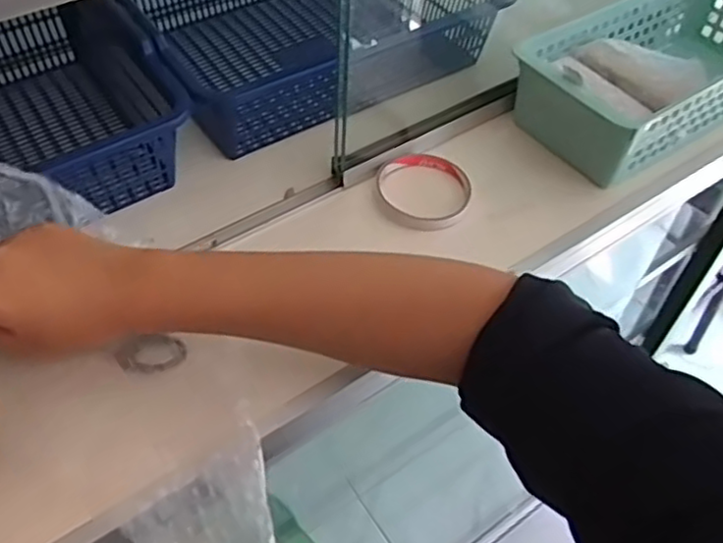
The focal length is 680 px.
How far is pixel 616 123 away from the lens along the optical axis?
540 millimetres

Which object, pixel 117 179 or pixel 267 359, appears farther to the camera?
pixel 117 179

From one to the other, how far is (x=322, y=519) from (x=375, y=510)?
11.2 cm

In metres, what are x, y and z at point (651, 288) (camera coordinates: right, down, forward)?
(0.467, 0.024, 1.121)

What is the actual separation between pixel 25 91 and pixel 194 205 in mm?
233

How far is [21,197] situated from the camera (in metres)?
0.45

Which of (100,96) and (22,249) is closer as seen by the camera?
(22,249)

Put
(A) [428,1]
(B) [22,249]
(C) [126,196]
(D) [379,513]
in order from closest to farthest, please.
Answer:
(B) [22,249] < (C) [126,196] < (A) [428,1] < (D) [379,513]

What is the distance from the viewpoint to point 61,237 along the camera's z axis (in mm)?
395

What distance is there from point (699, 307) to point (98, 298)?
1.64 m

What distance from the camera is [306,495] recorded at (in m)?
1.48

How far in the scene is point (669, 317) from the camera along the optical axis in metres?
1.13

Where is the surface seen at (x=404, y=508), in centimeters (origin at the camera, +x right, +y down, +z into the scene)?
(8.6, 48.3, 146.4)

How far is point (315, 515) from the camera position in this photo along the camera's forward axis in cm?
147.5

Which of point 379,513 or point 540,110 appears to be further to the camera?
point 379,513

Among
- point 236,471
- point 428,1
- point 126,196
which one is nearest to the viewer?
point 236,471

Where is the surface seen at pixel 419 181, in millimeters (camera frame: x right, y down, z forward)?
(50, -80, 591)

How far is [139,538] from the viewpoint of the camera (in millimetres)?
411

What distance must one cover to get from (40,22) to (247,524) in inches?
20.42

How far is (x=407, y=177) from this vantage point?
1.942ft

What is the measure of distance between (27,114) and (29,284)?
1.060ft

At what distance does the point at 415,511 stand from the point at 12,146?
1.13 m

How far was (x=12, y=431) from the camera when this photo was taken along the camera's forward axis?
16.62 inches
